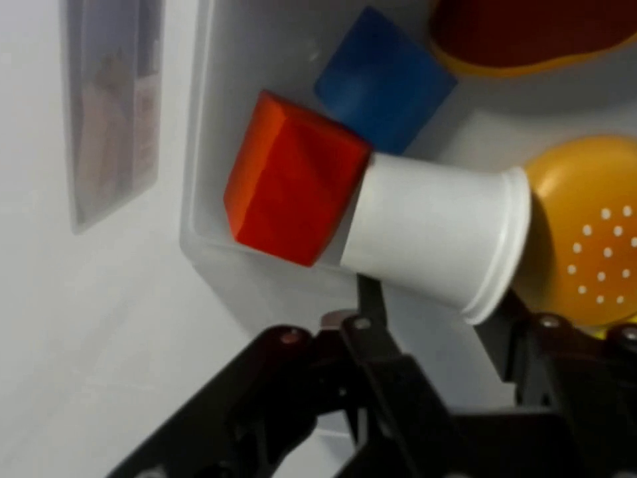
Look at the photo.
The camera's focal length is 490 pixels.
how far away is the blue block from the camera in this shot 137 mm
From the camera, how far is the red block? 131 mm
